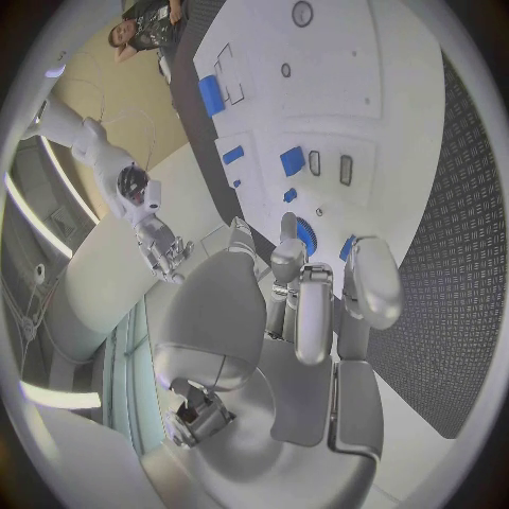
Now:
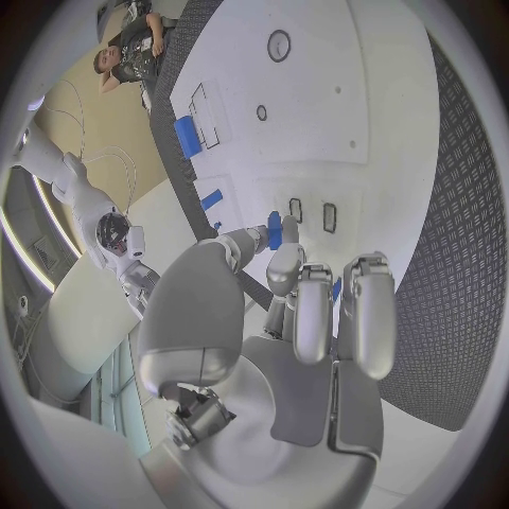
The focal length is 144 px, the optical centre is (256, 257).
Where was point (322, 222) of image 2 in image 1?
[339, 174]
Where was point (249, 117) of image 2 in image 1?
[274, 74]
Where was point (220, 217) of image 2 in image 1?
[239, 174]
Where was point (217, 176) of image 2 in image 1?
[239, 133]
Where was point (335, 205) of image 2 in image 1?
[351, 157]
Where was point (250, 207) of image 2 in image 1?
[271, 162]
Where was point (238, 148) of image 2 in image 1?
[261, 105]
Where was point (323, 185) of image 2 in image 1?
[341, 138]
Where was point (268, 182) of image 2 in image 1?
[289, 136]
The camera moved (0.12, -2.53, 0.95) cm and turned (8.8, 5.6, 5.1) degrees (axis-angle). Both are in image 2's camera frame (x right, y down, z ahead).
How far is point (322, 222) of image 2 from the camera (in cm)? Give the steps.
Same point in image 1: (339, 174)
Lens distortion: too large to triangulate
Depth ≈ 12.3 cm
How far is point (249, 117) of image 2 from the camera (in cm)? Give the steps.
Same point in image 1: (274, 74)
Lens distortion: too large to triangulate
Depth ≈ 11.9 cm
